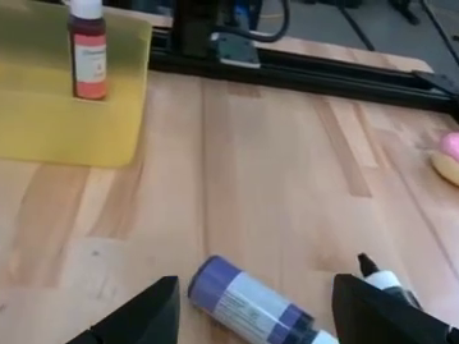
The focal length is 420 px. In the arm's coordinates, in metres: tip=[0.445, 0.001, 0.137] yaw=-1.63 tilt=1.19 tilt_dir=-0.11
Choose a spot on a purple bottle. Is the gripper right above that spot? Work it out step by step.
Purple bottle: at (258, 315)
Spot straight below the gripper: below the picture
Error right in the picture ~ 0.023 m
Error up in the picture ~ 0.080 m
Picture right, in the arm's axes = (cos(yaw), sin(yaw)) = (cos(-1.63), sin(-1.63)) = (-0.059, -0.998)
Picture up, in the arm's axes = (-sin(yaw), cos(yaw)) = (0.998, -0.059)
Move = error right * picture right + error up * picture up = 0.023 * (-0.059, -0.998) + 0.080 * (0.998, -0.059) = (0.078, -0.028) m
Target = tip + move = (0.445, 0.001) + (0.078, -0.028) = (0.523, -0.027) m
Length of the move = sqrt(0.078**2 + (-0.028)**2) = 0.083 m
Lined up (within 0.02 m)? 0.083 >= 0.02, so no
